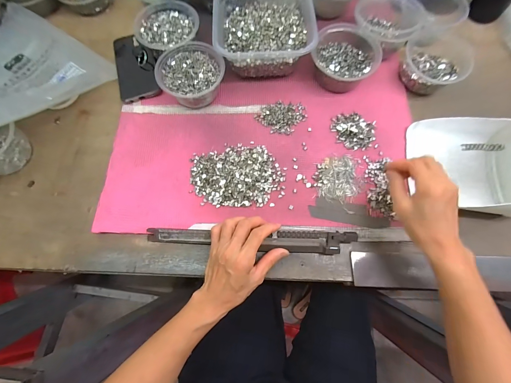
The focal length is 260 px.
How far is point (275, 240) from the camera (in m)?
0.380
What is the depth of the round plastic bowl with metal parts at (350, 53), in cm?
46.1
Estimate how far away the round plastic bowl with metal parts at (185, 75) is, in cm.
46.2
